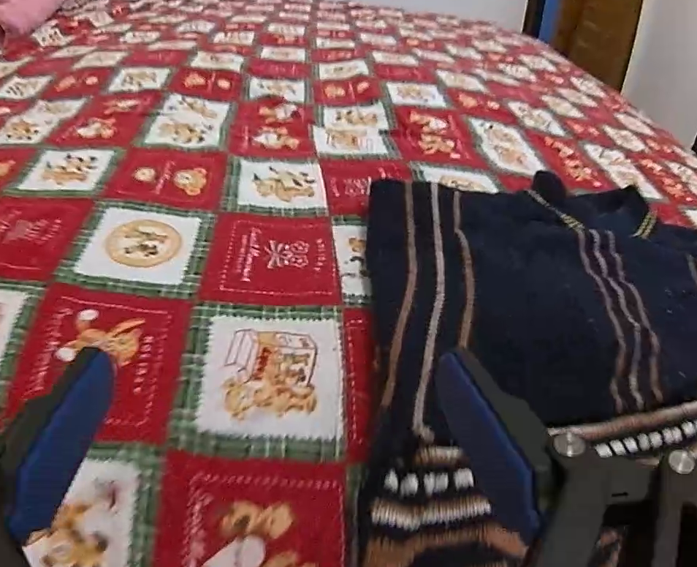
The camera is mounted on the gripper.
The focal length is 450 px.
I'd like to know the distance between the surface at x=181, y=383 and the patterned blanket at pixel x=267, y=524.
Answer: About 8.4 cm.
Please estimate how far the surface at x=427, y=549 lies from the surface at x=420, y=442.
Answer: About 5.1 cm.
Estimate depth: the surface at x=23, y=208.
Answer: About 27.9 cm.
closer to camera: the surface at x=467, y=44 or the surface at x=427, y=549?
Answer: The surface at x=427, y=549.
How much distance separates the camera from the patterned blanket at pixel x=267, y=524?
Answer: About 17.6 cm.
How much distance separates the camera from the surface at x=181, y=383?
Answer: About 21.3 cm.
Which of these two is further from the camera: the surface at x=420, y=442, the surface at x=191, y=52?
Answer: The surface at x=191, y=52.
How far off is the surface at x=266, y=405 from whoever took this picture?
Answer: About 21.4 cm.
